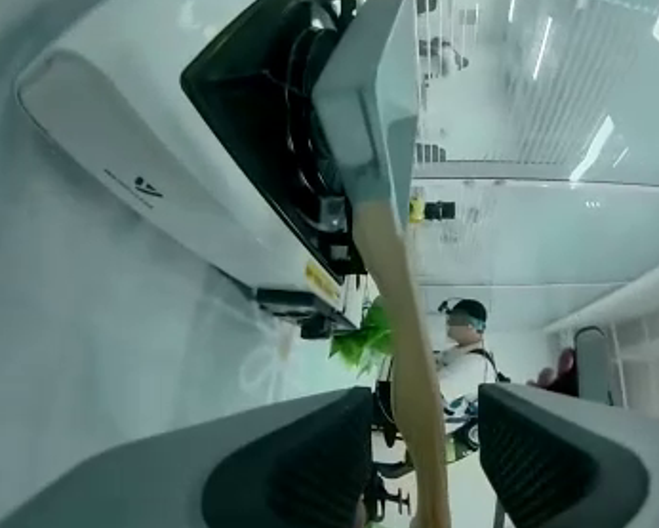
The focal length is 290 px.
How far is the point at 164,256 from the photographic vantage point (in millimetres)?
181

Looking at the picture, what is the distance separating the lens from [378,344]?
46.4 cm

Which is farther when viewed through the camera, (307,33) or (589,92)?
(589,92)

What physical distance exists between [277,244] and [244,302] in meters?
0.11

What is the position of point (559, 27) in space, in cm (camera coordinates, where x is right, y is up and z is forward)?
(37.7, 43.9, 30.9)

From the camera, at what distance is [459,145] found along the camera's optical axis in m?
0.65

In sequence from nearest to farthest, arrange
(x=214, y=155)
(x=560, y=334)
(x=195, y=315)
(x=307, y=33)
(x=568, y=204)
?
(x=214, y=155) → (x=307, y=33) → (x=195, y=315) → (x=568, y=204) → (x=560, y=334)

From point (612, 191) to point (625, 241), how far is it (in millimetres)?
480

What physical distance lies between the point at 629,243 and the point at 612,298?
1080 mm

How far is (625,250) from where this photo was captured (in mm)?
888

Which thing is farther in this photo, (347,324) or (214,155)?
(347,324)

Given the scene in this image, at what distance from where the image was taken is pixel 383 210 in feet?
0.46

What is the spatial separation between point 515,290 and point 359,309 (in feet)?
5.89

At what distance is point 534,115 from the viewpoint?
495mm

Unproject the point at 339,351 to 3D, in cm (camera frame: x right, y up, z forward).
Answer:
(1.4, -14.7, 48.4)

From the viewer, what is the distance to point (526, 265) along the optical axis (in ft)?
4.07

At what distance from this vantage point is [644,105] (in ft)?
1.11

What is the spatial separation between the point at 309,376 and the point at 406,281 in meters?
0.30

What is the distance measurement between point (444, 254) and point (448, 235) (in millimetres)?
209

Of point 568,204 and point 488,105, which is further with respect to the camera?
point 568,204

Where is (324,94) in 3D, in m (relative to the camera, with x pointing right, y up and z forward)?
(-0.006, 0.075, 0.120)

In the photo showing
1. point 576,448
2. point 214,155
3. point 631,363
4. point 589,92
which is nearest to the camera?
point 576,448

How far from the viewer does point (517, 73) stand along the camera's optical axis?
0.43 metres
